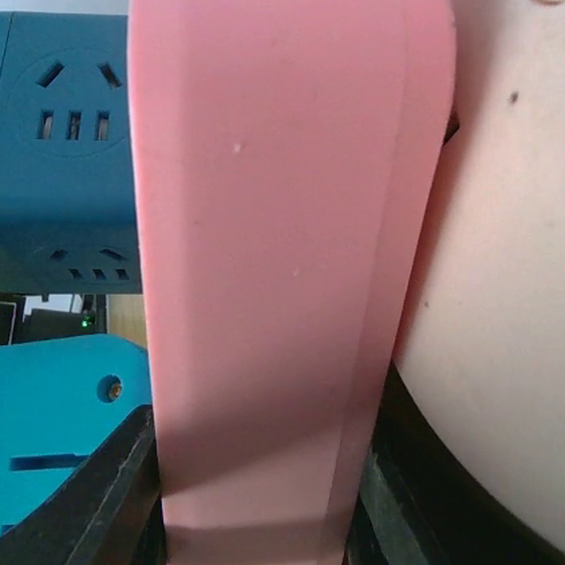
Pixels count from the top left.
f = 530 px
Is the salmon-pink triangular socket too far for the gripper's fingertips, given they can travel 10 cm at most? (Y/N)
N.
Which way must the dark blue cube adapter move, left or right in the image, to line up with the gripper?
Right.
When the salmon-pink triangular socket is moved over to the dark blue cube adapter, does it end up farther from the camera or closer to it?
Farther.
